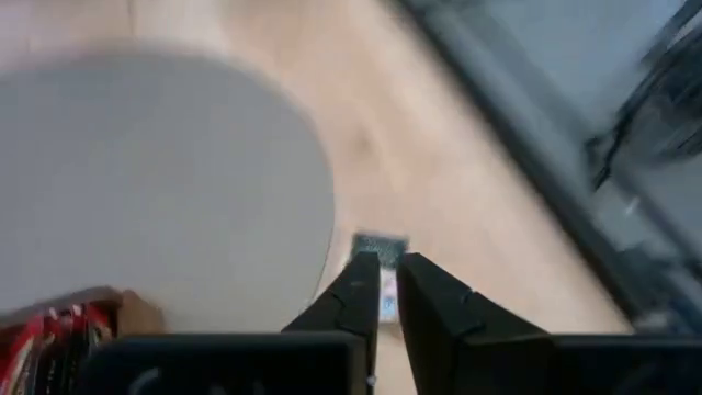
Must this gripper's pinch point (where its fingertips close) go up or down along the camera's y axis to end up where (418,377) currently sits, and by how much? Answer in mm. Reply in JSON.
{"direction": "down", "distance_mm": 24}

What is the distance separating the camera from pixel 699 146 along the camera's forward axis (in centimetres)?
138.1

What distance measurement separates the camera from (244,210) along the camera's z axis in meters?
0.278

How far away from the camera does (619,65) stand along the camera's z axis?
167.9cm

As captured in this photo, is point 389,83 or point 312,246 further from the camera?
point 389,83

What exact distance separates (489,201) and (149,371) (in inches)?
11.71

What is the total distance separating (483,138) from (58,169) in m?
0.368

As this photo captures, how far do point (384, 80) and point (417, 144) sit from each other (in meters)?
0.087

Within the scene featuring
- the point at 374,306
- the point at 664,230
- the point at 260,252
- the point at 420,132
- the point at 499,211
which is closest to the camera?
the point at 374,306

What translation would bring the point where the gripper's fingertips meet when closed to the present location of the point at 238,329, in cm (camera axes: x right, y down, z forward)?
(-8.6, 6.8, 12.3)

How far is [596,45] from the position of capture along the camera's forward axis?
1.739 metres

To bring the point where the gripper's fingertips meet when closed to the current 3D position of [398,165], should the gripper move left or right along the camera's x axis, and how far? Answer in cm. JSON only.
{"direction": "right", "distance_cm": 3.0}

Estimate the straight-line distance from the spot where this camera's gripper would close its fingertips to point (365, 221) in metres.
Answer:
0.173

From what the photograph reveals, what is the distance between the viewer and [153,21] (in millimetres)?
389

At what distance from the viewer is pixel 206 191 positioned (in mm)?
284

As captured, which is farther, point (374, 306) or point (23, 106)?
point (23, 106)

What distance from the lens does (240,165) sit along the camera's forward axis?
30.0cm

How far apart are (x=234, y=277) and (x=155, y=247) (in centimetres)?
6.4

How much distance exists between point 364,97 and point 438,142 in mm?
86

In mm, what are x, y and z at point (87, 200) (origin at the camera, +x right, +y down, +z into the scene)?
(-206, 1, 272)

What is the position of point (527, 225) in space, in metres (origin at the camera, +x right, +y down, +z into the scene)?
(0.143, 0.022, 0.290)

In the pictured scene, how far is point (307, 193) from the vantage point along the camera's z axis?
0.291m

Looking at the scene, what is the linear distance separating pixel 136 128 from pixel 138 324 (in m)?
0.177

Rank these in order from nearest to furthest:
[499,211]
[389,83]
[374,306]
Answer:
[374,306]
[499,211]
[389,83]

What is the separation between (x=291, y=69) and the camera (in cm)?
36.5

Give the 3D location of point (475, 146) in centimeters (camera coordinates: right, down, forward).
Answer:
(11.5, -4.9, 33.0)

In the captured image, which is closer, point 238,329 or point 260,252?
point 238,329
